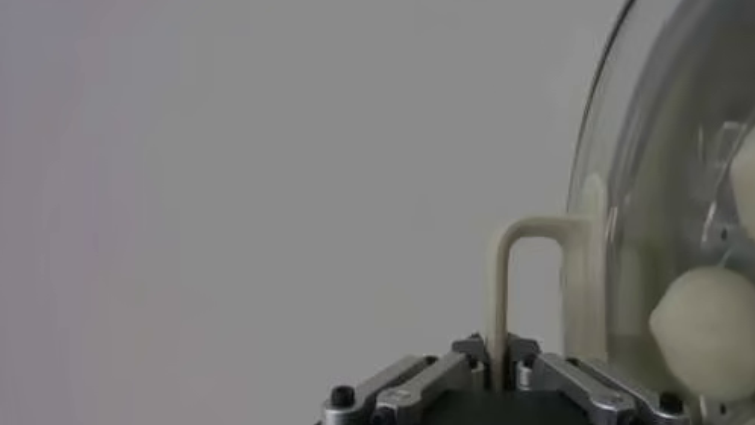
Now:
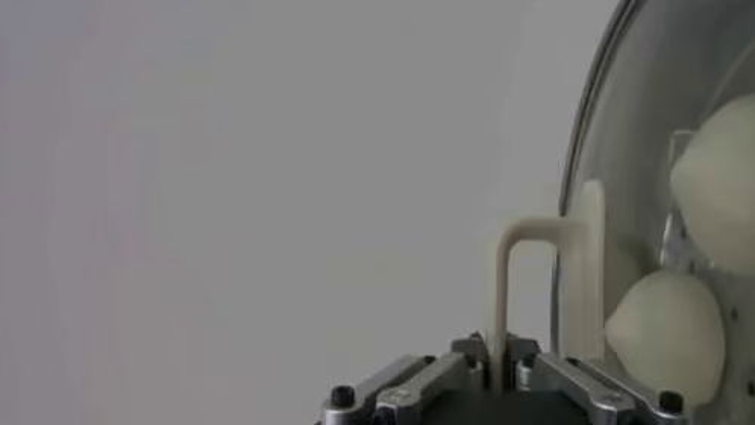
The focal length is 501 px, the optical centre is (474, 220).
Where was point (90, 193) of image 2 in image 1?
[127, 168]
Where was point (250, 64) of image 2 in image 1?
[293, 49]
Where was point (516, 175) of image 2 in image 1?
[549, 172]
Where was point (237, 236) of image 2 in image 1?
[270, 217]
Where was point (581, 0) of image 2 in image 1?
[620, 4]
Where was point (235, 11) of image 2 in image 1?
out of view
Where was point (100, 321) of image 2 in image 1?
[129, 295]
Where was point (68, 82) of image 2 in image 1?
[114, 57]
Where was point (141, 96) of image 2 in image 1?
[184, 74]
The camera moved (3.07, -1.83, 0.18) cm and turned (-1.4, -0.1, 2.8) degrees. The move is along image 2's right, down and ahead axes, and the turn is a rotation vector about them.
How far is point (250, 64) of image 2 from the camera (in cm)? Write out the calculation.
In image 1: (293, 49)
Lens distortion: small
With the camera's turn undone = (293, 49) rotated by (1.4, 0.1, -2.8) degrees = (284, 44)
Shift in x = 284 − 250 = 34 px
Pixels from centre = 284 − 474 = -190 px
Depth = (focal length × move right − pixels from centre × move ahead) / shift = (501 × 3.07 − (-190) × 0.18) / 34 = (1538.07 − (-34.2)) / 34 = 1572.27 / 34 = 46.2 cm
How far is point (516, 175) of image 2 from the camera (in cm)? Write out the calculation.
In image 1: (549, 172)
Lens distortion: small
With the camera's turn undone = (549, 172) rotated by (1.4, 0.1, -2.8) degrees = (547, 156)
Shift in x = 547 − 516 = 31 px
Pixels from centre = 547 − 474 = 73 px
Depth = (focal length × move right − pixels from centre × move ahead) / shift = (501 × 3.07 − 73 × 0.18) / 31 = (1538.07 − 13.14) / 31 = 1524.93 / 31 = 49.2 cm
